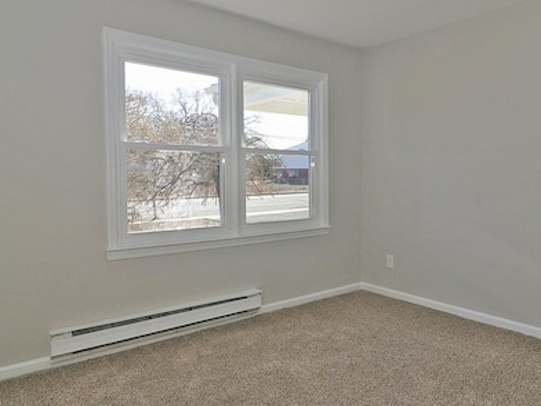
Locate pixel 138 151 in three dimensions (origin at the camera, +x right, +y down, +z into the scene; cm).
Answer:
(-92, -36, 292)

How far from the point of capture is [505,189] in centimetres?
315

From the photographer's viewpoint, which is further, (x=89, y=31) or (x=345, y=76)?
(x=345, y=76)

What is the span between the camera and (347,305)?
3766 mm

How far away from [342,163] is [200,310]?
6.47ft

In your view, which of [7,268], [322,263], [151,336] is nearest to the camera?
[7,268]

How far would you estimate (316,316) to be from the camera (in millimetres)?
3470

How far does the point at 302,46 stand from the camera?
3.73 meters

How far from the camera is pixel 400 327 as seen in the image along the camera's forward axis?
10.5ft

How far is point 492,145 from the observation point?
321 centimetres

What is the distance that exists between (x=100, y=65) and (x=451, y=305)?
10.8ft

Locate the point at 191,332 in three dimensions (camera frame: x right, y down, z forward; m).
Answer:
(-0.59, 0.96, 3.13)

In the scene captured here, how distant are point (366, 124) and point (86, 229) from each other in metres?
2.79

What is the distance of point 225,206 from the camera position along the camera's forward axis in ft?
11.0

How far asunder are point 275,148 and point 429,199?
1454mm

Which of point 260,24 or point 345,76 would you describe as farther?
point 345,76

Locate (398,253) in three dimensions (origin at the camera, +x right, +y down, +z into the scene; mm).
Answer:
(1226, 480, 3964)

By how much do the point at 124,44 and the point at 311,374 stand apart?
2421mm

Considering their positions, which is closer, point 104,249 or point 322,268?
point 104,249

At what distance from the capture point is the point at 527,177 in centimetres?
301

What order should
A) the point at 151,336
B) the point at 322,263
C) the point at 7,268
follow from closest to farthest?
the point at 7,268 → the point at 151,336 → the point at 322,263

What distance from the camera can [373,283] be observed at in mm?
4213

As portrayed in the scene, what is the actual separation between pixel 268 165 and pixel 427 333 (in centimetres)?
184
